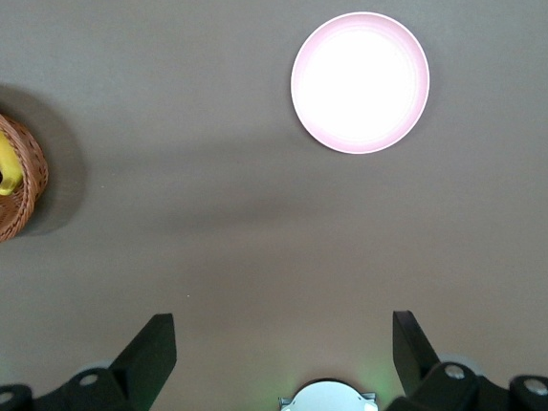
How wide does the pink plate at <361, 82> measure?
(a) 197 mm
(b) 42 mm
(c) 70 mm
(d) 118 mm
(a) 197 mm
